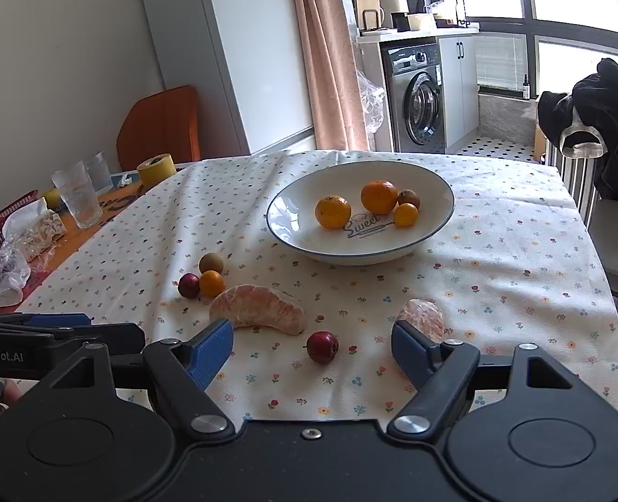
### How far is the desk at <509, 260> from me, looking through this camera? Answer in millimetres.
The depth is 297 millimetres.

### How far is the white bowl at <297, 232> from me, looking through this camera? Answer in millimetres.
The depth is 387 millimetres.

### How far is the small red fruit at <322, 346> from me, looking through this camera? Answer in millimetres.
The depth is 248 millimetres.

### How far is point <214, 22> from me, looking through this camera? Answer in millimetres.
The depth is 919 millimetres.

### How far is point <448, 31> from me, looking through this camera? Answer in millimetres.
The depth is 1789 millimetres.

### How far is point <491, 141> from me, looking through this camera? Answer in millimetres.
The depth is 2411 millimetres.

